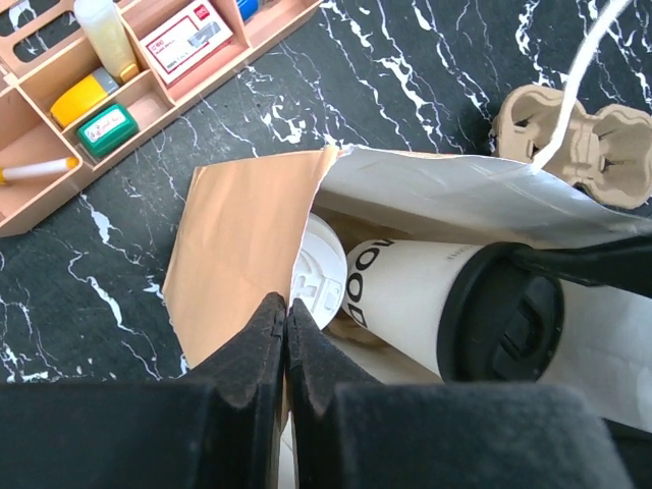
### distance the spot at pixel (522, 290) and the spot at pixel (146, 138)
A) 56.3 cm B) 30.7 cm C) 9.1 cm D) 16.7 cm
B)

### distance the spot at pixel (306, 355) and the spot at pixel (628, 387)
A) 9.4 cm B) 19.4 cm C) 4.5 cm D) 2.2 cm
B)

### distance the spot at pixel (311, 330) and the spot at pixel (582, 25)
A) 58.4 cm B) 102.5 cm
A)

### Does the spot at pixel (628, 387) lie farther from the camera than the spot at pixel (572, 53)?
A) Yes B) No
B)

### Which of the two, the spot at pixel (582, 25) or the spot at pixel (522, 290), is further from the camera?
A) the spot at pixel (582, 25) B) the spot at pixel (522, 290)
A)

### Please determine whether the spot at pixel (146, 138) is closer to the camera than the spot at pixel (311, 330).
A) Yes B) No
B)

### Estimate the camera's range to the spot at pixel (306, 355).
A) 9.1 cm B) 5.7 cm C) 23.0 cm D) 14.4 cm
A)

